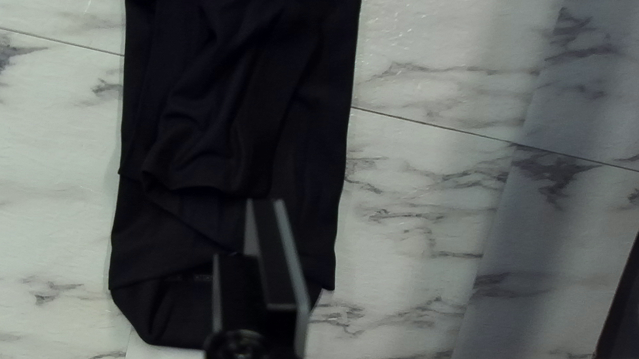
**whats closer to the camera the t-shirt at <241, 81> or point <592, 199>**
The t-shirt at <241, 81>.

**Depth to point <328, 95>, please.**
57.1 cm.

**What distance separates point <227, 172> from the camera?**
52.9 cm.

